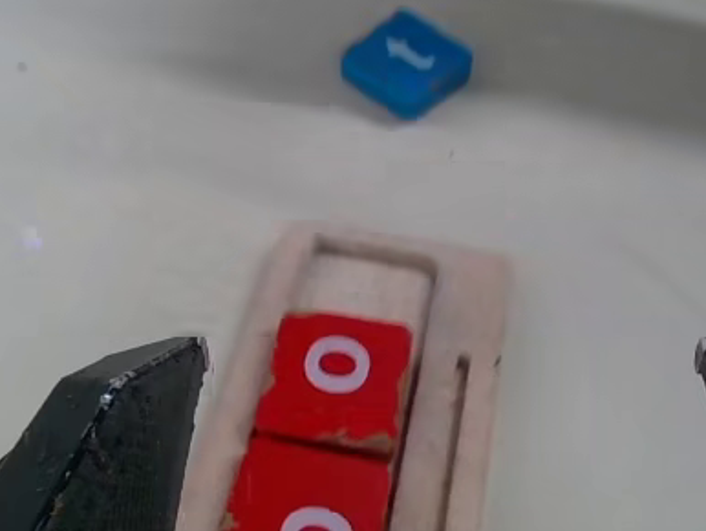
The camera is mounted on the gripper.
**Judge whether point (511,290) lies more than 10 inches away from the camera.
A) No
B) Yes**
A

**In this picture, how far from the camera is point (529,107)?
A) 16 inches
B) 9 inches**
B

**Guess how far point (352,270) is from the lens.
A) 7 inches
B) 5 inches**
A

